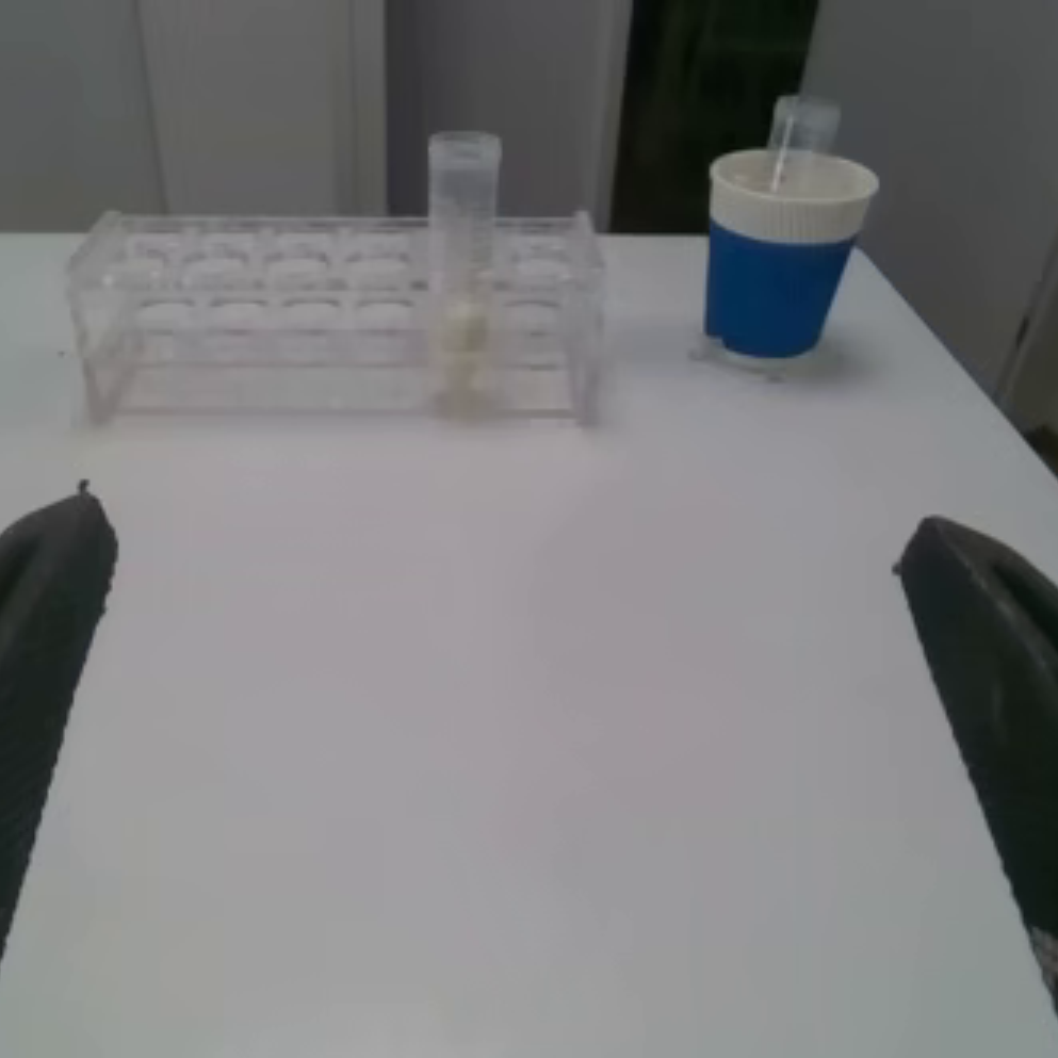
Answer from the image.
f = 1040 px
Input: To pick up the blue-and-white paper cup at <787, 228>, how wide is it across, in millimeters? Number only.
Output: 62
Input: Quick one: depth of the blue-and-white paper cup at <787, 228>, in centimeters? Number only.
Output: 47.9
